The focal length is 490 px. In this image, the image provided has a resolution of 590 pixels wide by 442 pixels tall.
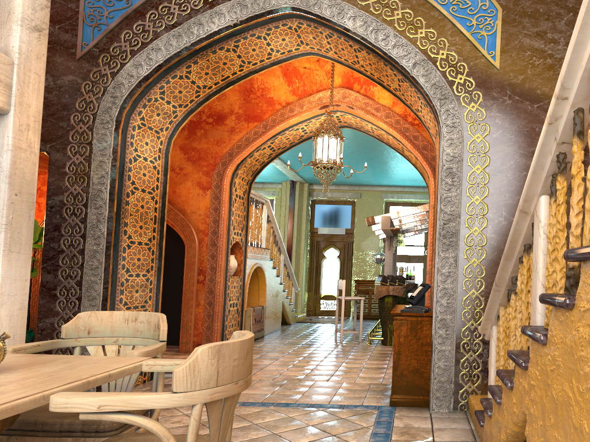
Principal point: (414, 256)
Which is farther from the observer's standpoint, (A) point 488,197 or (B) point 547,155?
(A) point 488,197

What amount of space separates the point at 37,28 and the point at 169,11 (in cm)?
233

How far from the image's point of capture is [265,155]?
933cm

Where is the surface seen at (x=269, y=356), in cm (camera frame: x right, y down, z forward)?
(-244, 172, 842)

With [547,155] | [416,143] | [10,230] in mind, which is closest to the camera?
[547,155]

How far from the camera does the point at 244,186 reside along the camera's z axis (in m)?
9.39

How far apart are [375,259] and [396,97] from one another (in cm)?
707

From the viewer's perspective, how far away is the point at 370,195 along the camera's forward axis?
54.0 ft

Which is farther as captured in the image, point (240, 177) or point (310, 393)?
point (240, 177)

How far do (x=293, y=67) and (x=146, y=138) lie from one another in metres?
3.20

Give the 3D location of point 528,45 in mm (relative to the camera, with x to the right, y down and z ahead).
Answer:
(1241, -2360, 5484)

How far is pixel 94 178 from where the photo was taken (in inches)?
210

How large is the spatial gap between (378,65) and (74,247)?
157 inches

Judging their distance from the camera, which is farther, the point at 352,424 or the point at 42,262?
the point at 42,262

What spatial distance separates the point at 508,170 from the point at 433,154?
340 centimetres

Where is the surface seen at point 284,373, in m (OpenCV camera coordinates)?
(-1.81, 1.68, 7.01)

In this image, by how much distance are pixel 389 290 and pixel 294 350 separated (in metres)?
2.14

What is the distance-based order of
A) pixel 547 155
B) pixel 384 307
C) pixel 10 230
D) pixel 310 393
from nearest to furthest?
pixel 547 155 < pixel 10 230 < pixel 310 393 < pixel 384 307

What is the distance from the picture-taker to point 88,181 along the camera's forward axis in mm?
5445

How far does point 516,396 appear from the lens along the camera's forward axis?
2.93m

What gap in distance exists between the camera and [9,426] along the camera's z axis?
217 centimetres

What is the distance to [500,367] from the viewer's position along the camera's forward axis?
12.6ft

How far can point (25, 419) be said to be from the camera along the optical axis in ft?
8.15
